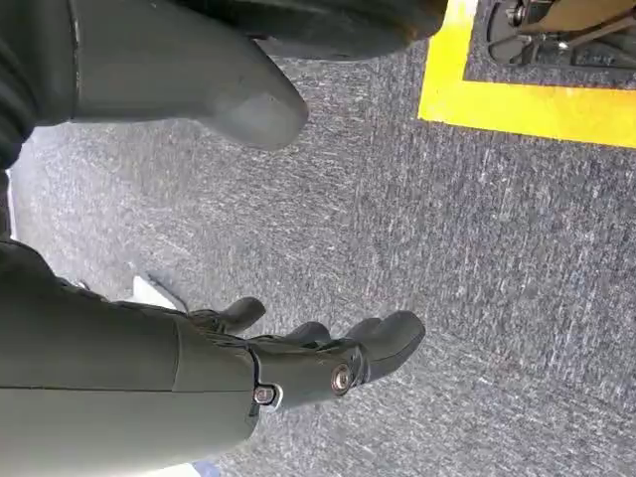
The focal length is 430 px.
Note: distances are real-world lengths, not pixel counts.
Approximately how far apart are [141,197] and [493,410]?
116.5 cm

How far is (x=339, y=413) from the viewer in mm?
896

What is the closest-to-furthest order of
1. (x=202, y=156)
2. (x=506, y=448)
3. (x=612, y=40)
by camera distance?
1. (x=612, y=40)
2. (x=506, y=448)
3. (x=202, y=156)

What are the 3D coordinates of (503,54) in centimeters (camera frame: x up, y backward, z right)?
(24.6, -57.7, 24.7)

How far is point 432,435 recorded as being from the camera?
747 mm

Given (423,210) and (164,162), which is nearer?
(423,210)

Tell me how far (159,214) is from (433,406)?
3.145ft

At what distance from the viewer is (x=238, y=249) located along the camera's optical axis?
1.05m

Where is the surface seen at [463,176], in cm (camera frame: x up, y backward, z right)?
(9.2, -64.5, 21.6)

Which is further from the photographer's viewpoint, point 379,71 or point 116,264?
point 116,264

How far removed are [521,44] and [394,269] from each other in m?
0.39

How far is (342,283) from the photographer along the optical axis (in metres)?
0.84

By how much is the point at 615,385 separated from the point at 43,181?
92.36 inches

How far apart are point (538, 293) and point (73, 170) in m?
1.80

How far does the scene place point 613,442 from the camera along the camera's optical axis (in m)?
0.56

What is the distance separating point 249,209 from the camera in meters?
1.00

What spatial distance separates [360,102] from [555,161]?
1.085 ft

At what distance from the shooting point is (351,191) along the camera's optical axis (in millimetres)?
791

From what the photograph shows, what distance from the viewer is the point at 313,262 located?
0.89 metres

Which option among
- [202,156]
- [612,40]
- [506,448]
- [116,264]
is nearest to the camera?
[612,40]

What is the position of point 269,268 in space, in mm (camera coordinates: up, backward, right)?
(-69, -980, -111)

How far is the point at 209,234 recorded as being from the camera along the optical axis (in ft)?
3.71

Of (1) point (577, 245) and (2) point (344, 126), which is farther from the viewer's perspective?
(2) point (344, 126)
